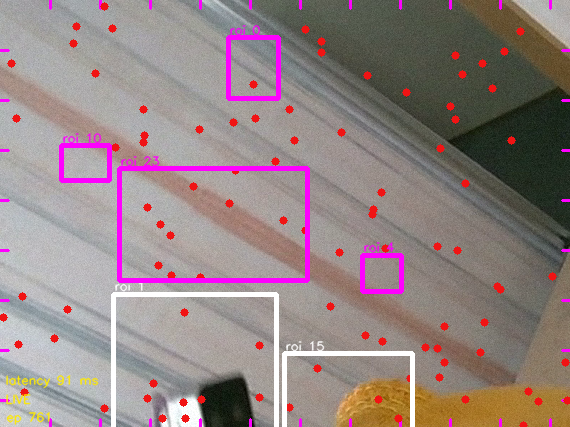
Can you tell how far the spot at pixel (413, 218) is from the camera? 848 mm
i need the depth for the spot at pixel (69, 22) 760 mm
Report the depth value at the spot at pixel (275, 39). 805 mm
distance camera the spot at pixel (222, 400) 308 mm
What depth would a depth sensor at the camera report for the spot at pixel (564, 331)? 743 mm
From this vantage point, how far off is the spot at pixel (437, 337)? 832 mm
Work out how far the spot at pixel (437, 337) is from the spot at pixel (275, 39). 493 mm
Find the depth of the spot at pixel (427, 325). 831 mm
